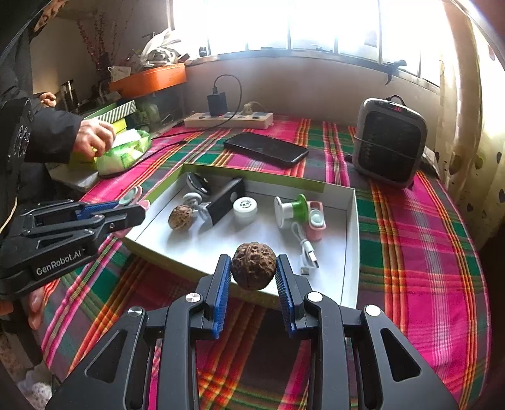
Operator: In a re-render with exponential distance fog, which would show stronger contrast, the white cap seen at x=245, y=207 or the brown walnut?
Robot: the brown walnut
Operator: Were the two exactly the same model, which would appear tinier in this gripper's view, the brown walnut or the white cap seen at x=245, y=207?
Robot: the white cap
